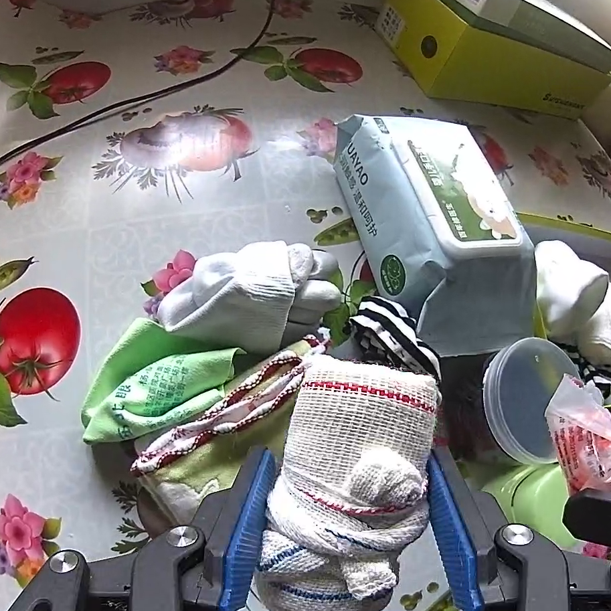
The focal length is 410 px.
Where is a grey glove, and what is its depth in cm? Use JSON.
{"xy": [247, 291], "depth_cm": 19.0}
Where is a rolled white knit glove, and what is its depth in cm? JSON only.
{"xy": [358, 485], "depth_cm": 9.4}
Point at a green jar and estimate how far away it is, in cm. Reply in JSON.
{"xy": [528, 494], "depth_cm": 19.0}
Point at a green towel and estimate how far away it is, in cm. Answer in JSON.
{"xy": [160, 391], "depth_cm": 18.5}
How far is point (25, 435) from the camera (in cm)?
18.0
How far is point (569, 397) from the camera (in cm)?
12.6
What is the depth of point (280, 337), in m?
0.214
